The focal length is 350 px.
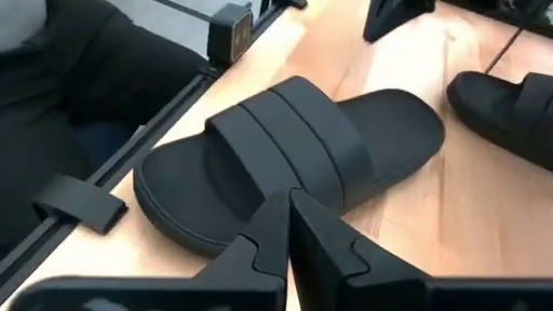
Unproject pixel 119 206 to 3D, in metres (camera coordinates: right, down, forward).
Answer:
(-0.104, 0.034, 0.224)

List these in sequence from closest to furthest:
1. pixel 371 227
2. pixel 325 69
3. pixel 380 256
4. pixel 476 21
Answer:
pixel 380 256 < pixel 371 227 < pixel 325 69 < pixel 476 21

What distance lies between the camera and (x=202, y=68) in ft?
1.125

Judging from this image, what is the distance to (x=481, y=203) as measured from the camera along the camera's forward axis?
309mm

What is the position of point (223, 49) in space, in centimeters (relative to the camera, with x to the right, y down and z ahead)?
(-5.2, -10.4, 33.4)

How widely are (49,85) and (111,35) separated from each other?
0.527 ft

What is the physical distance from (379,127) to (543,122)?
0.160 meters

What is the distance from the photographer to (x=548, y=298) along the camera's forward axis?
0.037 m

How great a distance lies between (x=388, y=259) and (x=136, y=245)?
0.189 m

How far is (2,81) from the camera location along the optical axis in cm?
46.8

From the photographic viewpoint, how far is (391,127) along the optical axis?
306 millimetres

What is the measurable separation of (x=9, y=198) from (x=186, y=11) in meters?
1.681

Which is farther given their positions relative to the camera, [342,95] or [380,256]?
[342,95]

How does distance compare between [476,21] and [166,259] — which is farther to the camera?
[476,21]

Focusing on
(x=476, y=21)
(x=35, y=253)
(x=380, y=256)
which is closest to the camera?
(x=380, y=256)

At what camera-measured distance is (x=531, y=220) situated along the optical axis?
30.9 cm

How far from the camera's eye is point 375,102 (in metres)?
0.323

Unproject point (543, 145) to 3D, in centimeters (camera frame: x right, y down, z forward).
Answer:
(24.9, -1.0, 34.1)

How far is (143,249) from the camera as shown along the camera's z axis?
8.48 inches

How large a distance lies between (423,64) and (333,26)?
12.5 centimetres

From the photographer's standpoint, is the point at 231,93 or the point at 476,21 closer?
the point at 231,93

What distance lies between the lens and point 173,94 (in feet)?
2.178

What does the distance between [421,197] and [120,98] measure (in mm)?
548
